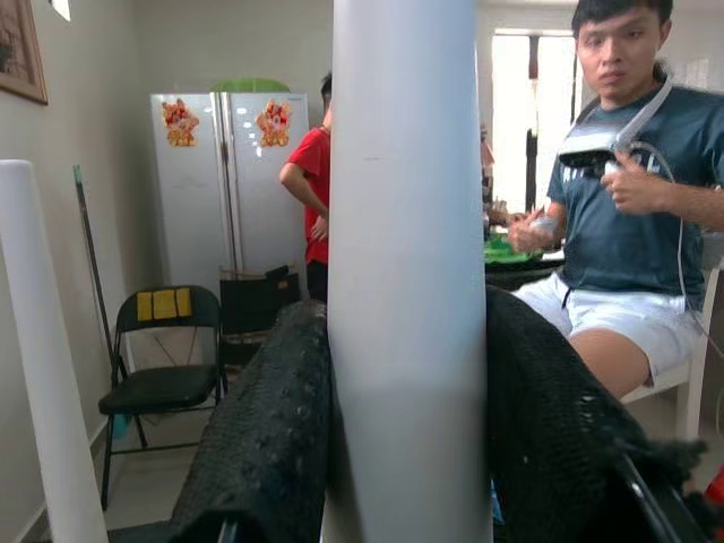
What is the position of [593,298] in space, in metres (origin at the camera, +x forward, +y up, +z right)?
(1.247, -0.074, 0.618)

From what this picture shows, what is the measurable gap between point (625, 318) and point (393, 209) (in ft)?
3.916

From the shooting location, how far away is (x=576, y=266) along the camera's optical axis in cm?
128.7

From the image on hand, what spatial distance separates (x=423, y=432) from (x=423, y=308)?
0.021 m

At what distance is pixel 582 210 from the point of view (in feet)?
3.959

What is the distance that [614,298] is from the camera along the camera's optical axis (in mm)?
1195

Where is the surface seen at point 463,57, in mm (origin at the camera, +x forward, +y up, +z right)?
(83, 39, 18)

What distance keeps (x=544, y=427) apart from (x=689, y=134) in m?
1.206

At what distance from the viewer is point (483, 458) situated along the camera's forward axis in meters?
0.079

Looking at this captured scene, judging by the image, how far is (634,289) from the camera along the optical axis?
3.832ft

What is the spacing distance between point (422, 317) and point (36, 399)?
1.452 feet

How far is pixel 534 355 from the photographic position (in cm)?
6.9

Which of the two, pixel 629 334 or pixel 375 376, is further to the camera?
pixel 629 334

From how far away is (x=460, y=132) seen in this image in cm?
8.2

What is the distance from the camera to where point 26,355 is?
39.0cm

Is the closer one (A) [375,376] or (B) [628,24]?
(A) [375,376]

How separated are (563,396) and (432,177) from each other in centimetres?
4.0

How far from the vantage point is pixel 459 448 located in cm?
7.7

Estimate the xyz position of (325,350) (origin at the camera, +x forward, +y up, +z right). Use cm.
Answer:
(8.0, -1.4, -0.7)

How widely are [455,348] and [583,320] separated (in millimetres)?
1265
